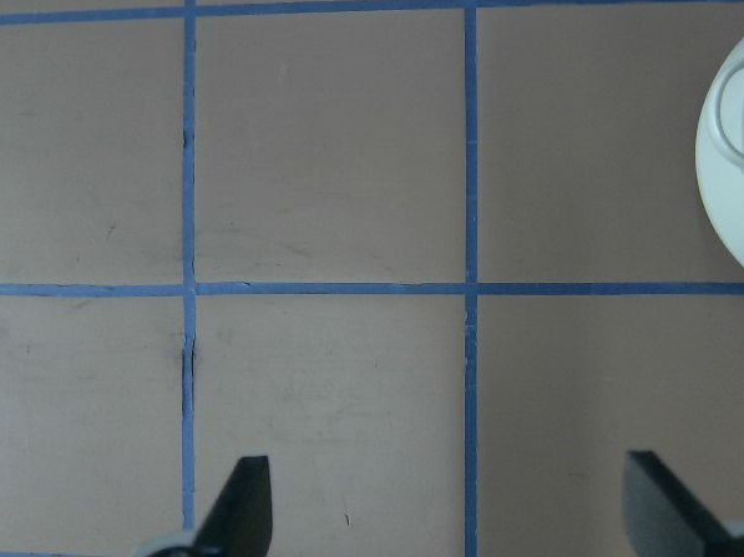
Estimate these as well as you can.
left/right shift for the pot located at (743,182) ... Right: 21.3 centimeters.
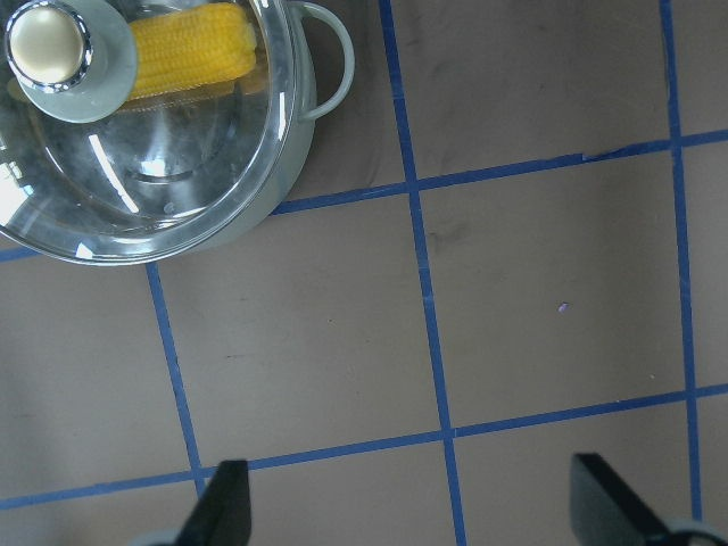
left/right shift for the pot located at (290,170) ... Left: 7.2 centimeters.
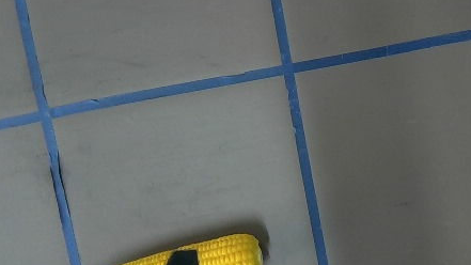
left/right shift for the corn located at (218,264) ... Left: 9.2 centimeters.
